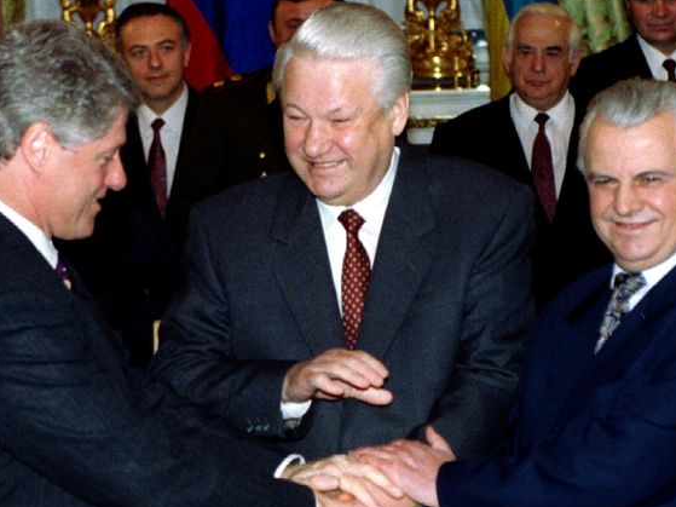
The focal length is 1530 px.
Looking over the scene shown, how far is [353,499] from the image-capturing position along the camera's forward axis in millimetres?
3275

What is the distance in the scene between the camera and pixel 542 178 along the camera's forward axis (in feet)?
19.6

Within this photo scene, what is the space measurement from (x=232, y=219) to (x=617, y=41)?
13.1ft

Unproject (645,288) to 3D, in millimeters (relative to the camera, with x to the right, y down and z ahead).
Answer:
(644, 74, 3210)

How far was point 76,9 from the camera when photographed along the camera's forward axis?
734 centimetres

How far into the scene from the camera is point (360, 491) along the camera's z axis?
322cm

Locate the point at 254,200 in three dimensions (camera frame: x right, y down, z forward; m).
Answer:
(-0.20, -0.12, 3.59)

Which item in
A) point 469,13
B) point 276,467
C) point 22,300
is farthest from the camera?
point 469,13

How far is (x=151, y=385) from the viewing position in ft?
11.5

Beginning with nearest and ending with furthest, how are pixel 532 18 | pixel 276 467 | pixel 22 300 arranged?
pixel 22 300, pixel 276 467, pixel 532 18

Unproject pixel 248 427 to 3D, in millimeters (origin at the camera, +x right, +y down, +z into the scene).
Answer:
(-197, 384, 3384)

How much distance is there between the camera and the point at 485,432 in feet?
11.1

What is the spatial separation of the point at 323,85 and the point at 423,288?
0.50 metres

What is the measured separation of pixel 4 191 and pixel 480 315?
1.08 meters

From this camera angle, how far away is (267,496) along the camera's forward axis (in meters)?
3.05

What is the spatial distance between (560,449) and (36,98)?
122 centimetres

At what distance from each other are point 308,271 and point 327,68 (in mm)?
457

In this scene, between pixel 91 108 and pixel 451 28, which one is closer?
pixel 91 108

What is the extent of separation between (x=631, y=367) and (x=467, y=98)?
4.14 meters

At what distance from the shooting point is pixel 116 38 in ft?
21.7

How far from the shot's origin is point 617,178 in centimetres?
321

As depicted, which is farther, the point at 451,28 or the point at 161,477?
the point at 451,28
